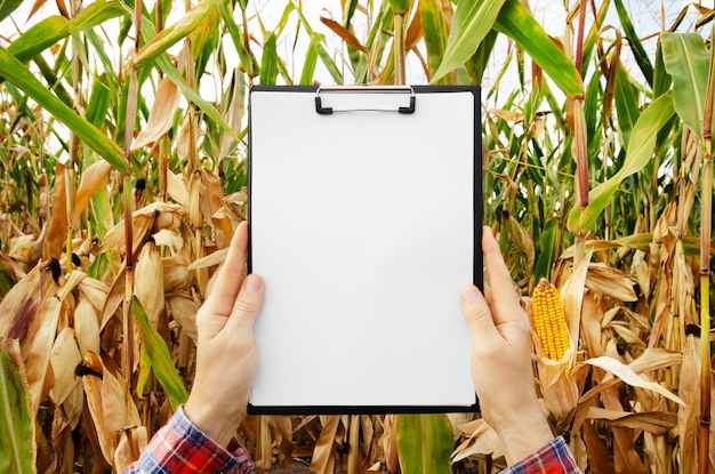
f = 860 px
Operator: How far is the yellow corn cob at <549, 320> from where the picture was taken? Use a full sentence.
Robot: The depth of the yellow corn cob at <549, 320> is 42.6 inches.
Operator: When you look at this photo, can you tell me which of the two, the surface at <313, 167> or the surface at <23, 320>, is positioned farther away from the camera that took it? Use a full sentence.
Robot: Comparing the surface at <23, 320> and the surface at <313, 167>, the more distant object is the surface at <23, 320>.
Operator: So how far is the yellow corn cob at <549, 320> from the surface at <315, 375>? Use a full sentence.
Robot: In the real scene, the yellow corn cob at <549, 320> and the surface at <315, 375> are separated by 13.9 inches, point to point.
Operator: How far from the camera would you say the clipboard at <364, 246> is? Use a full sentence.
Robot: The clipboard at <364, 246> has a depth from the camera of 34.4 inches.
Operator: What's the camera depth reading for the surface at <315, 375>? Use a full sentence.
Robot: From the viewpoint of this photo, the surface at <315, 375> is 34.3 inches away.
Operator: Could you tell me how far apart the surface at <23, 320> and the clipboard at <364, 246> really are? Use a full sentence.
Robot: The direct distance between the surface at <23, 320> and the clipboard at <364, 246> works out to 18.8 inches.
